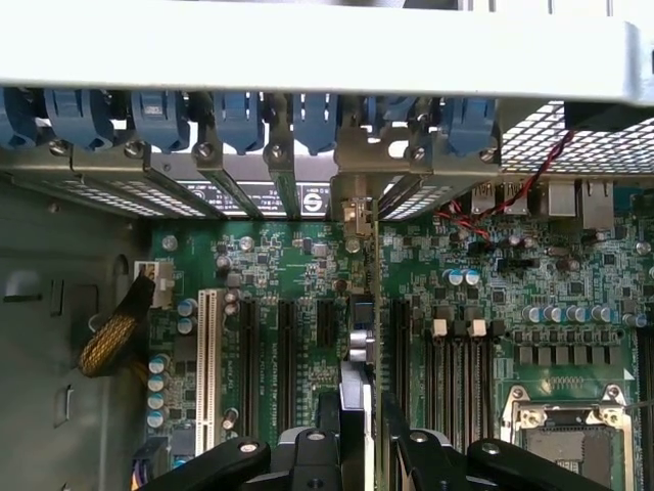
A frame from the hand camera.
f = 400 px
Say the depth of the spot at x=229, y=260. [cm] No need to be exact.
Roughly 22 cm.
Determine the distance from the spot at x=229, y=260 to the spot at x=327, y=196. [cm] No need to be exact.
Roughly 6 cm.
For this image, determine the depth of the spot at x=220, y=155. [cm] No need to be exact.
Roughly 11 cm.
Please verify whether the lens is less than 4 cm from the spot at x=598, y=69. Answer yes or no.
No.
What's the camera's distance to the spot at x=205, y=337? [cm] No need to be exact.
Roughly 21 cm.
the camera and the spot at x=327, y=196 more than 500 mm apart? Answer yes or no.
No.
